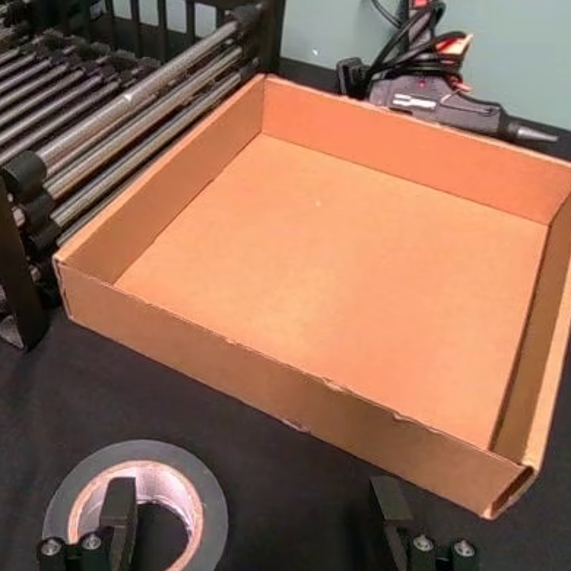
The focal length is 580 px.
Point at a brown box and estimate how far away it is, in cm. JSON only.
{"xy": [361, 269], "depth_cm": 30.0}
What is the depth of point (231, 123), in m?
0.34
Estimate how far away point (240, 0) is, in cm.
34.3
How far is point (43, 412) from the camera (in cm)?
23.8
